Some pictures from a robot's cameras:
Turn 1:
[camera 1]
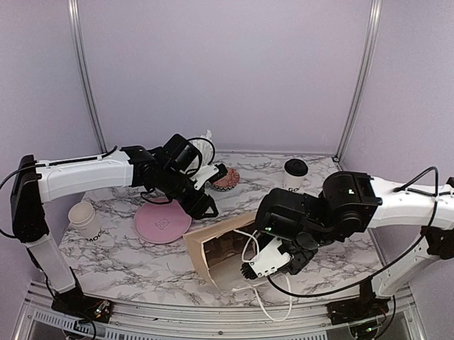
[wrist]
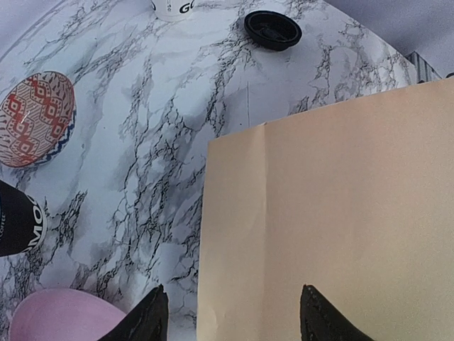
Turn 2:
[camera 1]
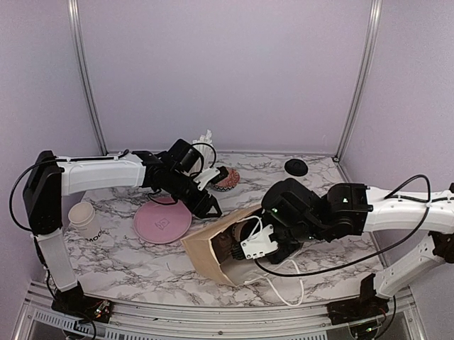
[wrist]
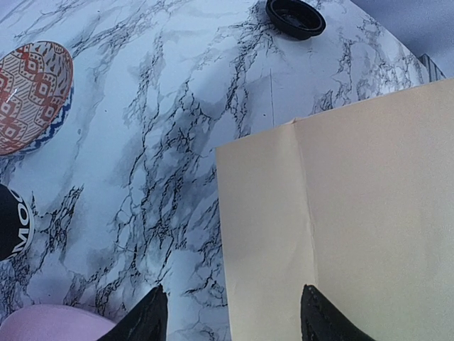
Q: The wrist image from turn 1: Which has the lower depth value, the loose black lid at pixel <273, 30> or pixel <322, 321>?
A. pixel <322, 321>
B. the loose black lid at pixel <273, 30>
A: A
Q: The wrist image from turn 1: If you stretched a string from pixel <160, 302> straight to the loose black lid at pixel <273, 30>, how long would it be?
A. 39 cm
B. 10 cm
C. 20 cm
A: A
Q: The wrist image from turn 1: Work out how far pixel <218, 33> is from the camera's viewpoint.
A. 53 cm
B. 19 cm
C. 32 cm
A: C
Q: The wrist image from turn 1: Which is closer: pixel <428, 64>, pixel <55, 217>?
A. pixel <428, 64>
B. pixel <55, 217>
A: B
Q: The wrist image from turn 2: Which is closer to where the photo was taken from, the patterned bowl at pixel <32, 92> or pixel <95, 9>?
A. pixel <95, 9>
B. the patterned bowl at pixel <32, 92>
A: B
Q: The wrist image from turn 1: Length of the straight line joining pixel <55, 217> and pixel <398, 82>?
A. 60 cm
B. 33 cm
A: A
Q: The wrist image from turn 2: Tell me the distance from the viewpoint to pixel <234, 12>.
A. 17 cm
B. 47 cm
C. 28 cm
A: C
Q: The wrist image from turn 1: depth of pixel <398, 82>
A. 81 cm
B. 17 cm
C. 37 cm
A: C
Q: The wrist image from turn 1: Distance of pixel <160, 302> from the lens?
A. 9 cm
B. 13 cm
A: A
